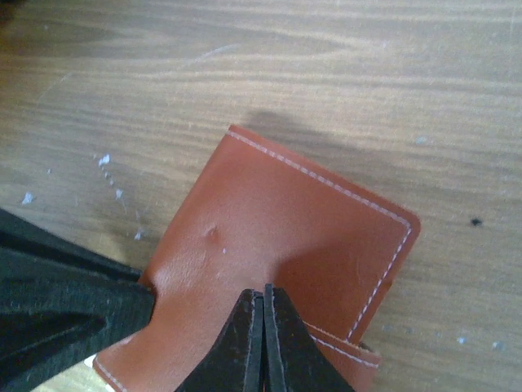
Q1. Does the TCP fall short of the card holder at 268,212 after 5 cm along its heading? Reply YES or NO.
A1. NO

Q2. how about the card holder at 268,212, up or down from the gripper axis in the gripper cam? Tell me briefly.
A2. Up, as the camera sees it.

